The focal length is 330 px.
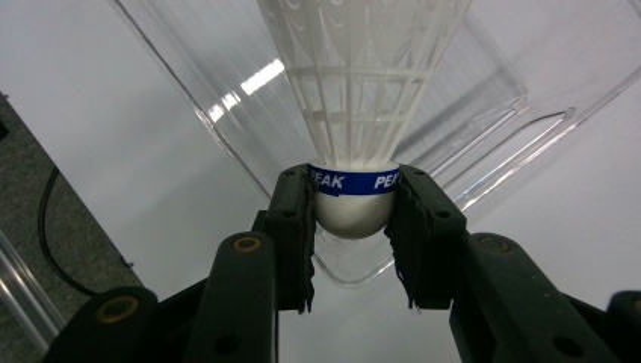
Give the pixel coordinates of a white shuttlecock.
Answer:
[356,97]

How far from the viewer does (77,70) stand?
19.1 centimetres

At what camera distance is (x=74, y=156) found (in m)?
0.191

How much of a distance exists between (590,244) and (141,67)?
11.44 inches

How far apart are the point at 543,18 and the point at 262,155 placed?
18.9cm

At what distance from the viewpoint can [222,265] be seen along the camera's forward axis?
0.064 meters

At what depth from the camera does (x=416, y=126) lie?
0.196 meters

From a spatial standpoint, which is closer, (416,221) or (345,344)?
(416,221)

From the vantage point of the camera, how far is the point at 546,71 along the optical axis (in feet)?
0.650

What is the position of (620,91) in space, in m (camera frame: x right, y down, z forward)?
(0.183, -0.055, 0.199)

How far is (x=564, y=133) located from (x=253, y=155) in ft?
0.620

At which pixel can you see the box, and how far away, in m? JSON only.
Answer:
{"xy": [490, 142], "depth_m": 0.197}

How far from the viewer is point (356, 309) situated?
19.6cm

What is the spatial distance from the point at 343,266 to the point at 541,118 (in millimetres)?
150

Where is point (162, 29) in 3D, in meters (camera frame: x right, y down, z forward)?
(-0.094, -0.090, 0.193)

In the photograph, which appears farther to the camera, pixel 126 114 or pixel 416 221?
pixel 126 114

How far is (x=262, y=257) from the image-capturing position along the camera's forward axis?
67mm

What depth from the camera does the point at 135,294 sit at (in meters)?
0.061
